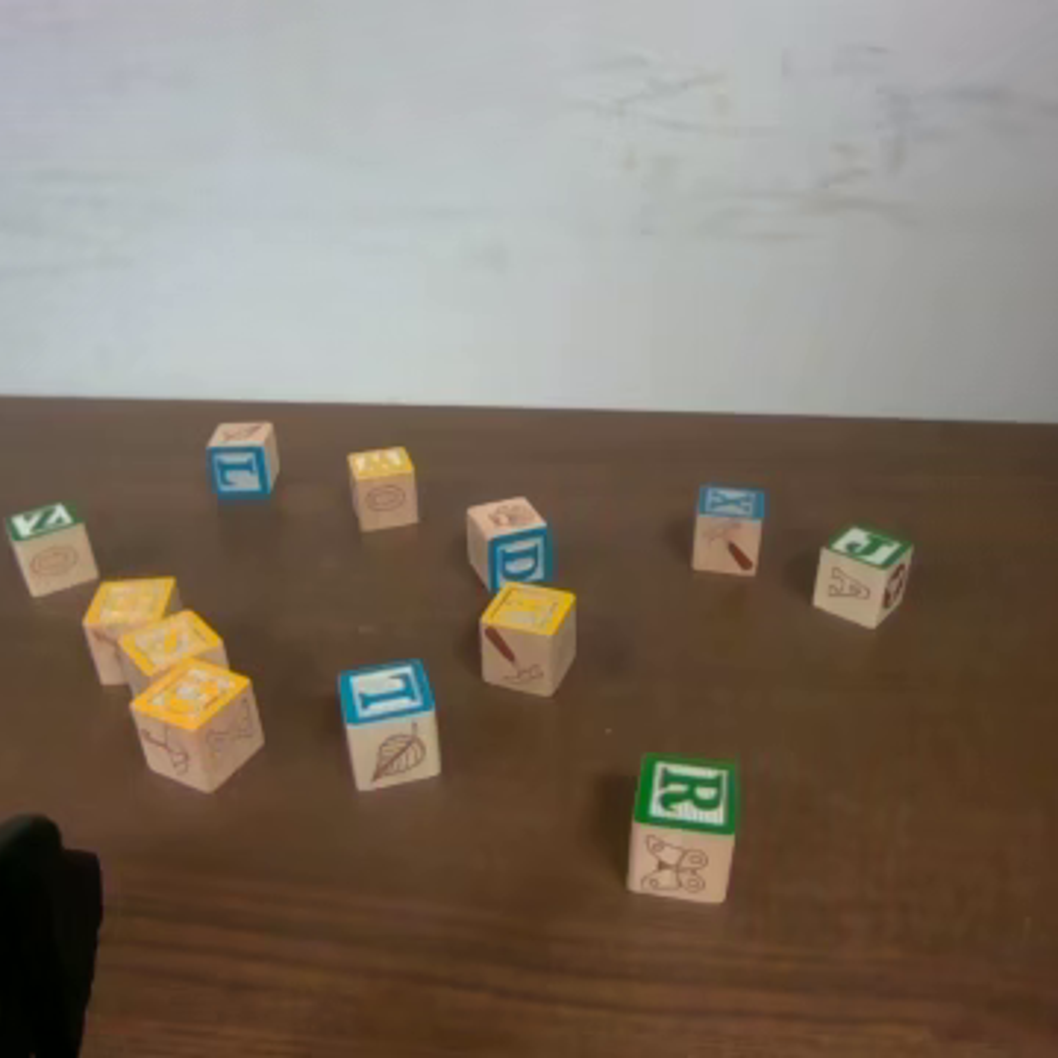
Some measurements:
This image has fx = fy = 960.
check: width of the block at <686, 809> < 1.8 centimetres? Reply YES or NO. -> NO
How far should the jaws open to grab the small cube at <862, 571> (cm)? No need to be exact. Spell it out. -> four centimetres
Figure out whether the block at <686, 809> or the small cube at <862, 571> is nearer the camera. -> the block
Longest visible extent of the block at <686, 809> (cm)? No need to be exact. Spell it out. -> four centimetres
